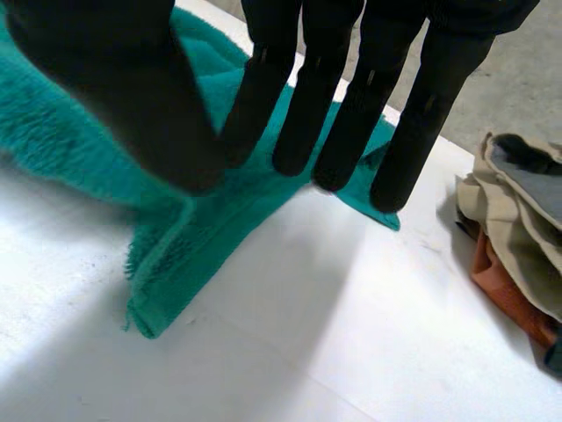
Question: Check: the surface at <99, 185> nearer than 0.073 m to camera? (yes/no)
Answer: No.

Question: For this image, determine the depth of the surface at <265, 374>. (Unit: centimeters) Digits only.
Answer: 13.5

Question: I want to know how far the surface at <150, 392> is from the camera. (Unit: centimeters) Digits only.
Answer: 11.4

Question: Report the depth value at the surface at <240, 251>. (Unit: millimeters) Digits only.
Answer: 178

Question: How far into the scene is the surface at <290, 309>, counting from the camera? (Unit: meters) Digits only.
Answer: 0.163

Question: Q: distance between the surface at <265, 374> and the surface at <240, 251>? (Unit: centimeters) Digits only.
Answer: 6.3

